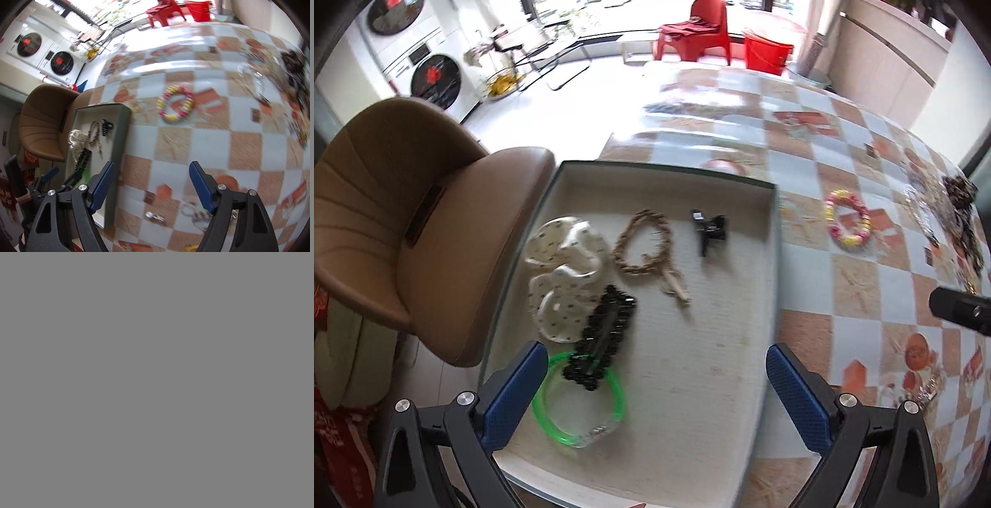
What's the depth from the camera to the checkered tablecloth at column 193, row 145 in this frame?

Approximately 19.1 centimeters

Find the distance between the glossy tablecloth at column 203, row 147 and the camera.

Approximately 18.3 centimeters

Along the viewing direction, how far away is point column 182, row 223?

Approximately 16.3 centimeters

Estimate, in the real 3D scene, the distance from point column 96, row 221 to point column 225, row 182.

Approximately 29.4 centimeters

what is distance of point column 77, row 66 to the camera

Approximately 170.5 centimeters

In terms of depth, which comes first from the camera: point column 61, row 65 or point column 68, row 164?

Point column 68, row 164

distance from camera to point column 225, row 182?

Approximately 15.3 centimeters

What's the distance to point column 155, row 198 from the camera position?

Approximately 19.7 centimeters

